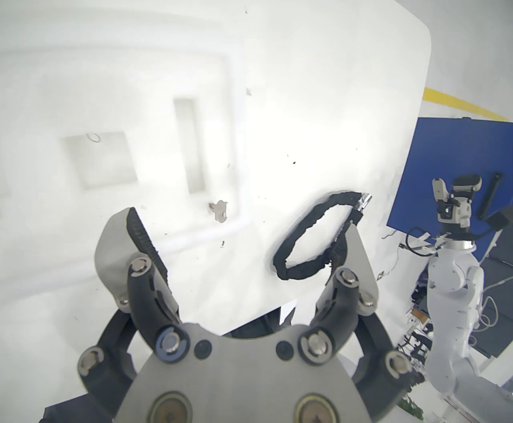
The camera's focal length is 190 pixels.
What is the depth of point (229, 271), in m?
0.322
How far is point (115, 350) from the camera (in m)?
0.070
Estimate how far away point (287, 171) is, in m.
0.307
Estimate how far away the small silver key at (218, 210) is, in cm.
28.0
